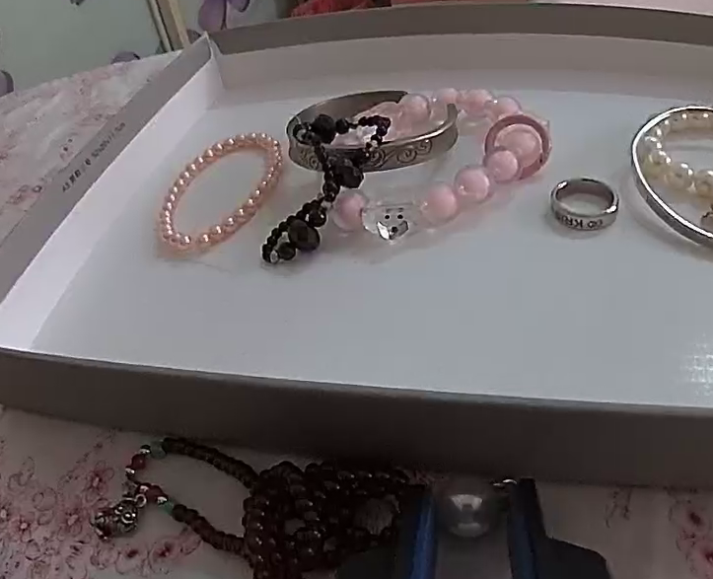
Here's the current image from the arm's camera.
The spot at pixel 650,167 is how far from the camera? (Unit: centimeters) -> 18.5
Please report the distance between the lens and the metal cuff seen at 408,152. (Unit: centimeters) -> 20.3
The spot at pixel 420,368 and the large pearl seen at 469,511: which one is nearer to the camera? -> large pearl seen at 469,511
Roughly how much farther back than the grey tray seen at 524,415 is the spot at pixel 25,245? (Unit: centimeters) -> 9.6
